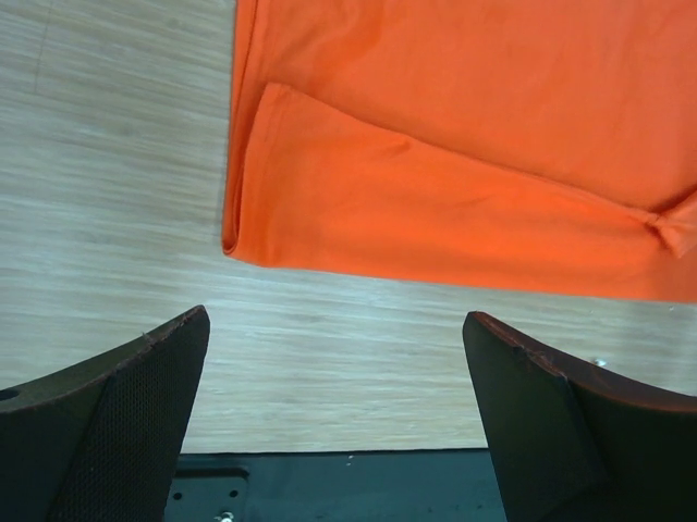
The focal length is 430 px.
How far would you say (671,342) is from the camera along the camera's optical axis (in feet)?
1.52

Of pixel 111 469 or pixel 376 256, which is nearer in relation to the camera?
pixel 111 469

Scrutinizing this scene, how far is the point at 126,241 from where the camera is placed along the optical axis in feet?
0.89

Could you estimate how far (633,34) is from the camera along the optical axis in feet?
1.18

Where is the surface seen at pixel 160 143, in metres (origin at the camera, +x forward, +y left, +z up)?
(0.266, 0.118, 0.075)

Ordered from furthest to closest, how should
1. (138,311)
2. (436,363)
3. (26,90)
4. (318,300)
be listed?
(436,363)
(318,300)
(138,311)
(26,90)

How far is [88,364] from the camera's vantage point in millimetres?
92

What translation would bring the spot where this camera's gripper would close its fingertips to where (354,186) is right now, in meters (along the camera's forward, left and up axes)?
(0.162, -0.007, 0.074)

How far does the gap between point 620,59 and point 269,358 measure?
15.08 inches

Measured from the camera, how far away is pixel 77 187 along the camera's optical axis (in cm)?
25.7

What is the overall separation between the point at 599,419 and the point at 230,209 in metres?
0.26

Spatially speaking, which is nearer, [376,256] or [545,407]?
[545,407]

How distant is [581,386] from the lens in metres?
0.08

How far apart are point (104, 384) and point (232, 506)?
0.30 meters

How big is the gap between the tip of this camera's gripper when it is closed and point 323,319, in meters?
0.18

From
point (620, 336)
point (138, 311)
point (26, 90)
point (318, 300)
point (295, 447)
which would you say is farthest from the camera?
point (620, 336)

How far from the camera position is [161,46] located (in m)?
0.25

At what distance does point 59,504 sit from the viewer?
2.79 inches

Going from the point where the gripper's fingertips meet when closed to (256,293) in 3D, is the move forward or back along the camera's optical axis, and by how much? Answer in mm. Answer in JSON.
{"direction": "forward", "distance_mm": 157}

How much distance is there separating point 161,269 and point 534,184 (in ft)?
0.98

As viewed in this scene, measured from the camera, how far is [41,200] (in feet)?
0.83

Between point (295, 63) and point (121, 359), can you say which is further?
point (295, 63)

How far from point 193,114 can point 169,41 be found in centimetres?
4.3

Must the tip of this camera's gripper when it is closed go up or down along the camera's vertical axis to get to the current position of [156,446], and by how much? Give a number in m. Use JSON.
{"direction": "down", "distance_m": 0.027}

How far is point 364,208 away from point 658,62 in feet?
0.99

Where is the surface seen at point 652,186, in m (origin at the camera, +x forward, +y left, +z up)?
(0.404, -0.289, 0.073)

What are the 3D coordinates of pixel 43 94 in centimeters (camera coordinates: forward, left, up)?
(24.1, 17.5, 9.7)
